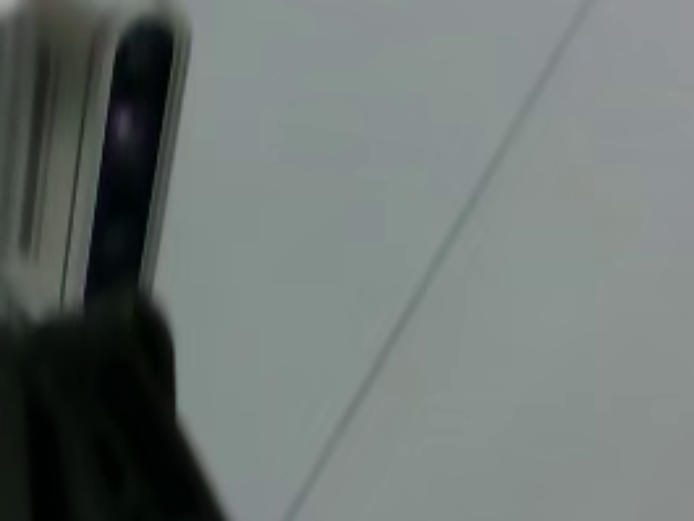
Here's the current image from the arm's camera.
- farther from viewpoint the point at (407, 64) vs the point at (530, 273): point at (407, 64)
- viewer distance to the point at (569, 380) (metres): 0.568
- the point at (632, 462) camera range (metres): 0.532
- the point at (632, 462) to the point at (530, 273) dist (metres): 0.104
- the point at (572, 90) depth (from camera) (metres): 0.656
- point-to-point distance the point at (407, 64)–the point at (682, 6) (metres): 0.147
- the point at (682, 6) camera depth (metres): 0.641
